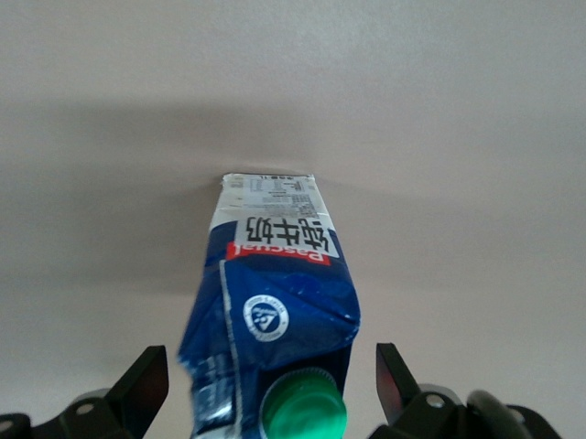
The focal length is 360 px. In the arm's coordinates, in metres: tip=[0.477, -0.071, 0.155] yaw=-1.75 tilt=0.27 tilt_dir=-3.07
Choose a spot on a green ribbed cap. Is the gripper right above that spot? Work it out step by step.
Green ribbed cap: pixel (304, 407)
Where the gripper would land: (268, 222)
Offset right in the image ≈ 0.011 m
Offset up in the image ≈ 0.013 m (as if seen from straight overhead; perspective puts the point's pixel below the landing spot)
Image right, in the arm's axes = (cos(yaw), sin(yaw)) = (cos(-1.75), sin(-1.75)) = (-0.178, -0.984)
Image up, in the arm's axes = (-sin(yaw), cos(yaw)) = (0.984, -0.178)
Move = offset right · image right + offset up · image up = 0.011 · (-0.178, -0.984) + 0.013 · (0.984, -0.178) = (0.011, -0.013) m
New position = tip + move = (0.477, -0.071) + (0.011, -0.013) = (0.488, -0.084) m
Distance to move = √(0.011² + (-0.013)²) = 0.017 m
Lined up (within 0.02 m)? 0.017 < 0.02, so yes
